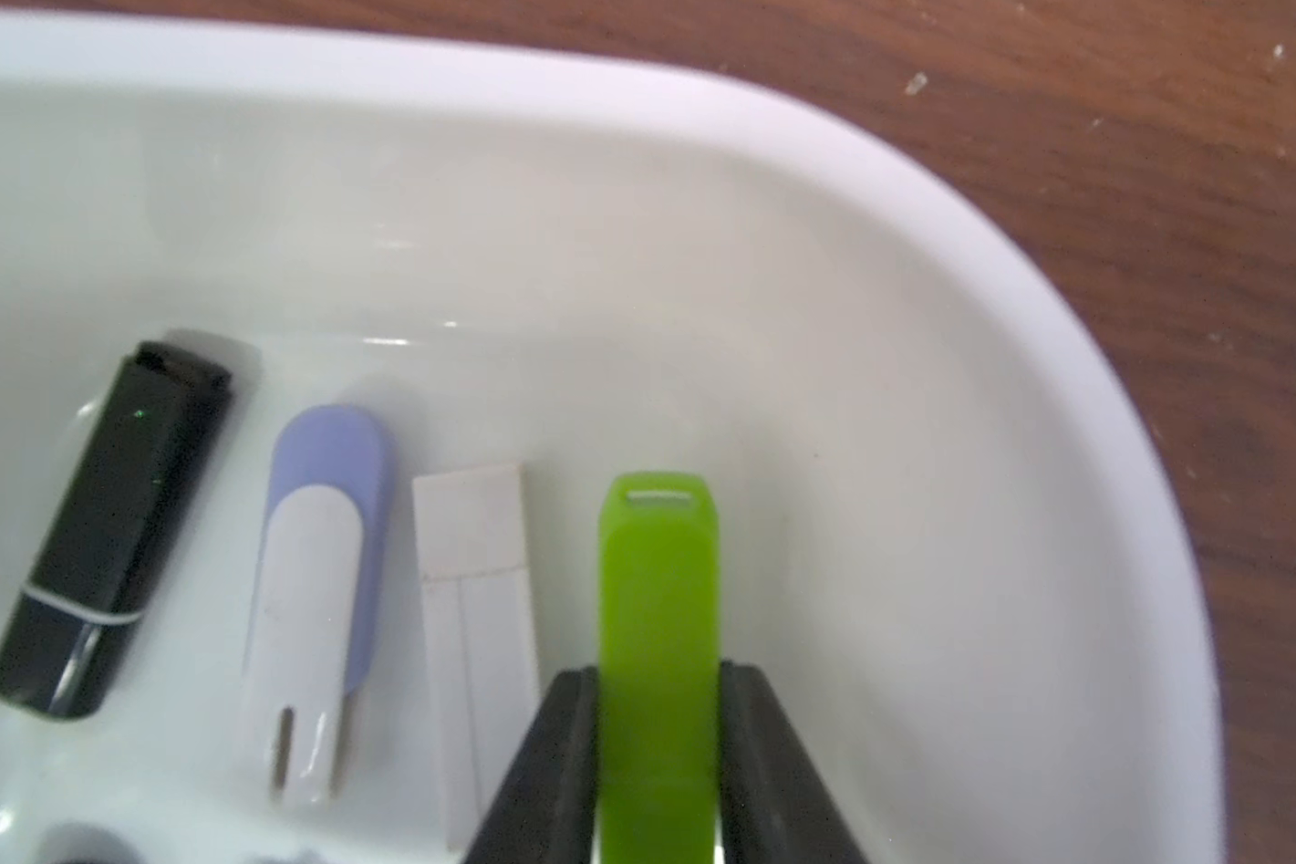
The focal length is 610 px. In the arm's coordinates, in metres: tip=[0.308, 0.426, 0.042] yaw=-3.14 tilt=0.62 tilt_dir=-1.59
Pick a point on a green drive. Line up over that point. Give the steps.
Green drive: at (660, 584)
Where the gripper would land: (635, 707)
Offset right in the picture: about 0.003 m
Offset up in the picture: about 0.020 m
Picture right, in the arm's axes = (cos(yaw), sin(yaw)) = (cos(-3.14), sin(-3.14)) = (-1.000, -0.002)
Picture up, in the arm's axes = (-sin(yaw), cos(yaw)) = (0.002, -1.000)
Move = offset right * picture right + offset up * picture up = 0.003 * (-1.000, -0.002) + 0.020 * (0.002, -1.000) = (-0.003, -0.020) m
Goal = tip + move = (0.308, 0.426) + (-0.003, -0.020) = (0.305, 0.406) m
Length of the move = sqrt((-0.003)^2 + (-0.020)^2) = 0.02022 m
Already lined up (within 0.02 m)? 0.02022 >= 0.02, so no
